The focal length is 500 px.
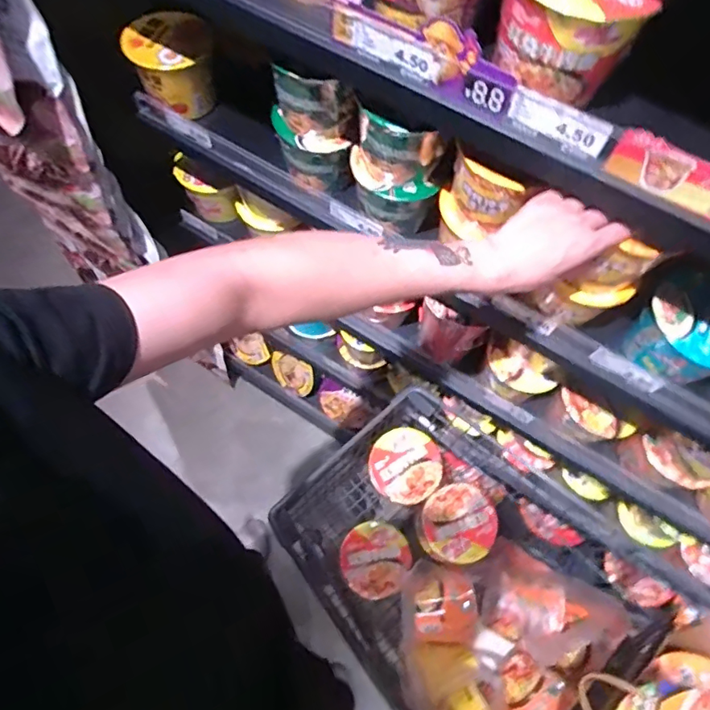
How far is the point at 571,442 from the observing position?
0.89 m

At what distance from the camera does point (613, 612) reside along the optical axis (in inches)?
32.66

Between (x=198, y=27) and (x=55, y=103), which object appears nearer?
(x=55, y=103)

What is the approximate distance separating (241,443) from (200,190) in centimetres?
89.4

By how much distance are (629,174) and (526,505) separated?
1099 millimetres

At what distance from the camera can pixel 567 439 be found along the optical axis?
889 mm

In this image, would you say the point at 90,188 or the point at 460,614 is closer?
the point at 90,188

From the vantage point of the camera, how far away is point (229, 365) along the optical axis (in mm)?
1558

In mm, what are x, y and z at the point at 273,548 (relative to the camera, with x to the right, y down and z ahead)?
(-236, 558, 1447)

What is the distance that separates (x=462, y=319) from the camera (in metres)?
0.77

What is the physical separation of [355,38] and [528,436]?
0.70 metres

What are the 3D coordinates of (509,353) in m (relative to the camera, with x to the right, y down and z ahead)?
(0.260, -0.002, 0.848)

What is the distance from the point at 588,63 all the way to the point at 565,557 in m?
1.26

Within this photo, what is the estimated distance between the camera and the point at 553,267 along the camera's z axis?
49.1 cm

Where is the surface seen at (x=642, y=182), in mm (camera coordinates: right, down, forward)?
(256, -153, 446)

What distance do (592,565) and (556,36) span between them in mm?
1297

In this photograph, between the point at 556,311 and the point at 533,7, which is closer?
the point at 533,7

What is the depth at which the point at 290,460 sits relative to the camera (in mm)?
1635

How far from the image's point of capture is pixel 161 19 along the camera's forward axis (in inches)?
29.54

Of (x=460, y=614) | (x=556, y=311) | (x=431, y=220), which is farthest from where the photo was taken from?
(x=460, y=614)

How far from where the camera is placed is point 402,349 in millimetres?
993

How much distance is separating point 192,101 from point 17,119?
25.2cm

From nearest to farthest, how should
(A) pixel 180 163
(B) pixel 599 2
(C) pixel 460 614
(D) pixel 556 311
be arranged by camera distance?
1. (B) pixel 599 2
2. (D) pixel 556 311
3. (C) pixel 460 614
4. (A) pixel 180 163
